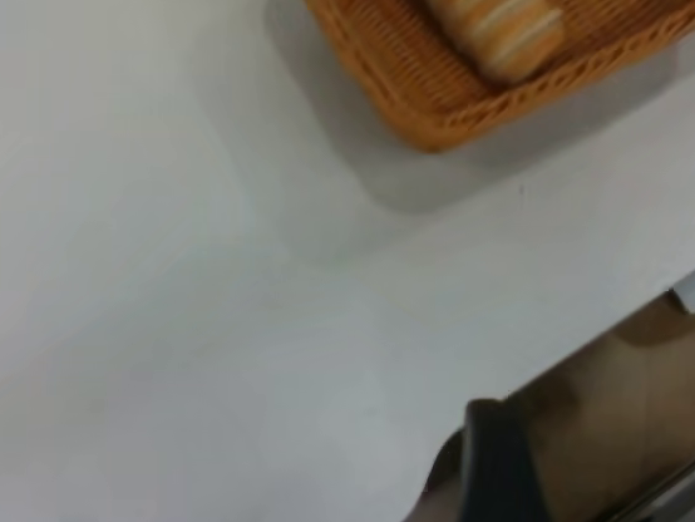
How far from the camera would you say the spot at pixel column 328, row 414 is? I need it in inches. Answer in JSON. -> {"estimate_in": 16.2}
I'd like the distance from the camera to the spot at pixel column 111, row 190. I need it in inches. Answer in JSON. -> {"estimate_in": 18.4}
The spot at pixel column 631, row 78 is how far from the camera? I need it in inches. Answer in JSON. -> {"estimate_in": 20.3}
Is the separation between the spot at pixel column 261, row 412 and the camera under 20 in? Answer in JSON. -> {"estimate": true}
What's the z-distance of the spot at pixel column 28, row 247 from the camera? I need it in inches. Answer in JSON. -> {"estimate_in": 17.7}
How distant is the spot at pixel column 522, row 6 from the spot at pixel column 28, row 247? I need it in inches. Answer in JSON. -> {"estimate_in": 12.4}
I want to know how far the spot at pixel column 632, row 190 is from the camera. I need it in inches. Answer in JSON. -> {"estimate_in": 18.8}
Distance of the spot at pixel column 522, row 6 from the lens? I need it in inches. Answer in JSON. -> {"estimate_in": 17.4}
